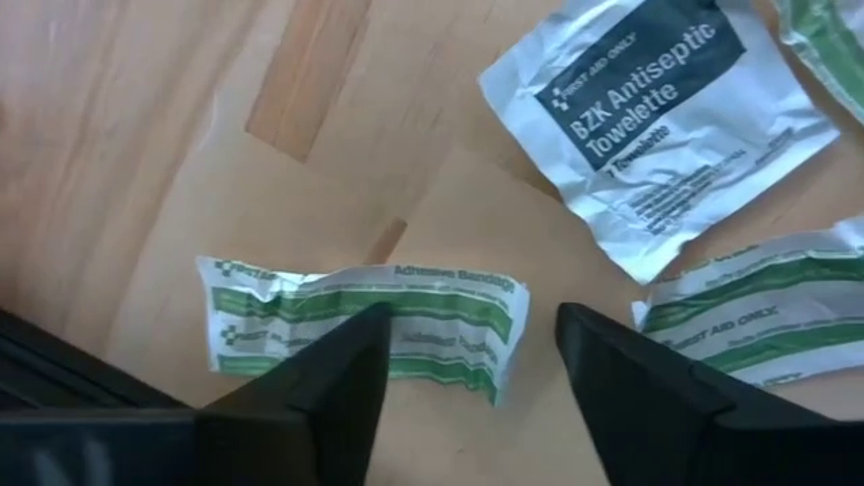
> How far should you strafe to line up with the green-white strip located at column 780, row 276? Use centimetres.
My estimate is 5.8 cm to the right.
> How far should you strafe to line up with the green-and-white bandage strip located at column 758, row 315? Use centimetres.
My estimate is 5.6 cm to the right.
